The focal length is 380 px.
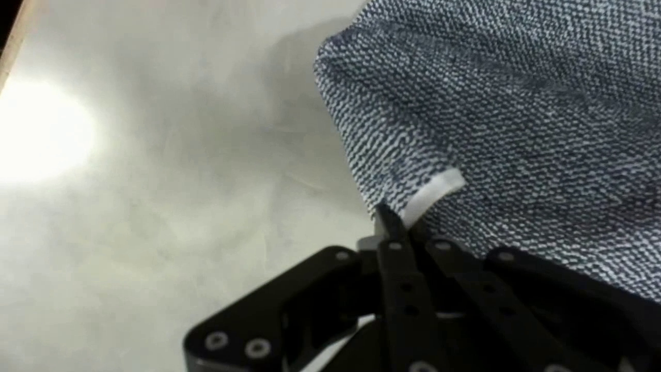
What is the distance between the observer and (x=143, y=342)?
1.132 ft

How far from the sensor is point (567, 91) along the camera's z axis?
0.660 feet

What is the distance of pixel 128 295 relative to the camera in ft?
1.071

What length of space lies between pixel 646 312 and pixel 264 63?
0.229 metres

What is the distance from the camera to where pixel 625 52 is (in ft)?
0.680

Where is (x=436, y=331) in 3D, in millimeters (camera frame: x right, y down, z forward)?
(22, 31, 81)

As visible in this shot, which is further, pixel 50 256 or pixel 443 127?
pixel 50 256

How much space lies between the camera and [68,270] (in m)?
0.319

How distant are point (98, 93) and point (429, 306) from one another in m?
0.270

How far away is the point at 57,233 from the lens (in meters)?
0.306

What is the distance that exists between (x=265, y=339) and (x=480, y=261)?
0.073 m

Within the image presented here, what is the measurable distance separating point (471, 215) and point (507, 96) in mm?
64

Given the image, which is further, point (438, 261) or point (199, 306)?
point (199, 306)

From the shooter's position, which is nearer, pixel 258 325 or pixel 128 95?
pixel 258 325

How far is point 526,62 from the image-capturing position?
20.5 cm

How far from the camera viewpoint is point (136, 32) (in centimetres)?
24.7

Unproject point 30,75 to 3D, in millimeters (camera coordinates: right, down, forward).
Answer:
(-207, -77, 260)

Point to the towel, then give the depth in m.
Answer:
(526, 128), 0.186 m
